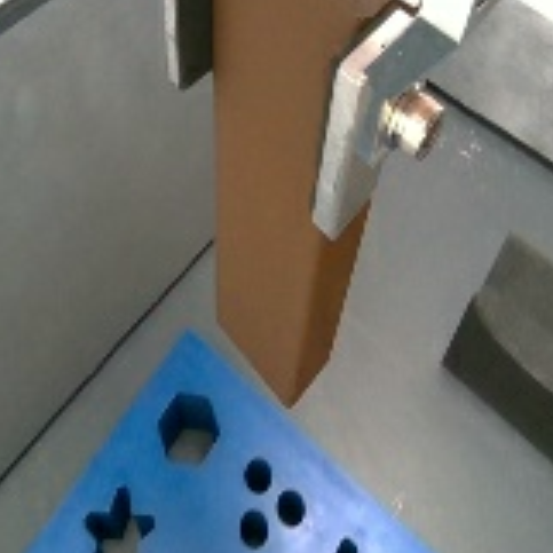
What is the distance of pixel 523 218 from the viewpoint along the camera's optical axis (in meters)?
0.548

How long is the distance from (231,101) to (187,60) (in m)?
0.017

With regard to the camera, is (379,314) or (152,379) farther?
(379,314)

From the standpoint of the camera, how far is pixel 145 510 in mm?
353

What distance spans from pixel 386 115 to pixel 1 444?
15.26 inches

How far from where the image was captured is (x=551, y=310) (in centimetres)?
48.0

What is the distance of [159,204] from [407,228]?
0.239 meters

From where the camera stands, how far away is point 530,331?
483 mm

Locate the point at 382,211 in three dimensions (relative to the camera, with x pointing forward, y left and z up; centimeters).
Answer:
(54.1, -10.4, 4.9)

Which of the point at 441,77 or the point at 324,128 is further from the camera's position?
the point at 441,77

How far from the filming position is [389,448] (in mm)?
437

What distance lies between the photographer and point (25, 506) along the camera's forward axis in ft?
1.299

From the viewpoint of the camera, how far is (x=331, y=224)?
0.138 metres

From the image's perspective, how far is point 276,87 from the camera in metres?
0.141

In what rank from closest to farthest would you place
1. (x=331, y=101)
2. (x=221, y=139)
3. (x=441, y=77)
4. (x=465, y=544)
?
(x=331, y=101) < (x=221, y=139) < (x=465, y=544) < (x=441, y=77)

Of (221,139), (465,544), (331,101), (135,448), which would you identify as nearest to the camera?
(331,101)

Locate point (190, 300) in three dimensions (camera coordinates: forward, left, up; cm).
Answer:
(48.3, 7.8, -1.6)

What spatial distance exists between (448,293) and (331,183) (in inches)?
15.85

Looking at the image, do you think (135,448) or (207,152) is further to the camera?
(207,152)

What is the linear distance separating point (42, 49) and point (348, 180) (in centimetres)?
35.9

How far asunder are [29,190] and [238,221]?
11.07 inches

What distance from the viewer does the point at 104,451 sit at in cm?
36.8

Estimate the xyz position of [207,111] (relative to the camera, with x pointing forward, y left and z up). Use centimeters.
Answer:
(49.5, 6.4, 11.6)
